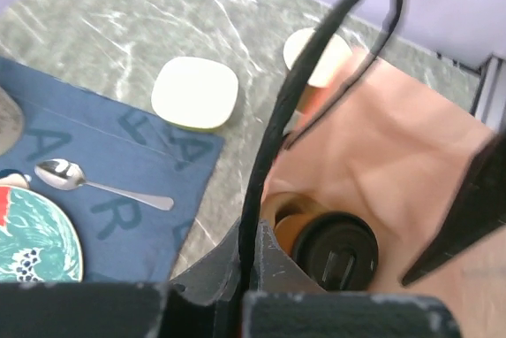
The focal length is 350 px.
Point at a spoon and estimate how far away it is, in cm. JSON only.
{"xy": [62, 174], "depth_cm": 41.9}
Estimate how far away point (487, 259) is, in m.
0.207
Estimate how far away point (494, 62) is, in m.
0.582
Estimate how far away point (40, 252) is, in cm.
39.0
